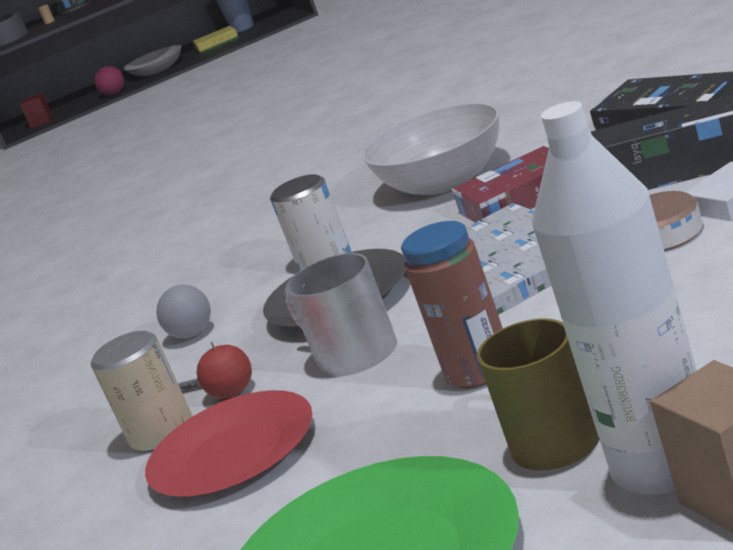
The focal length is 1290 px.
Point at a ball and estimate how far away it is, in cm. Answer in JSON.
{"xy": [183, 311], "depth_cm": 155.9}
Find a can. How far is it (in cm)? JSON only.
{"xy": [140, 388], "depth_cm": 133.0}
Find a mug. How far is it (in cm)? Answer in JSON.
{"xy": [537, 394], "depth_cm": 105.8}
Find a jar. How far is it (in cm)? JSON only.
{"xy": [451, 298], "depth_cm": 120.8}
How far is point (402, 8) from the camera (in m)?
2.842
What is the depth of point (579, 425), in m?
1.080
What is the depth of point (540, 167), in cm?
161.2
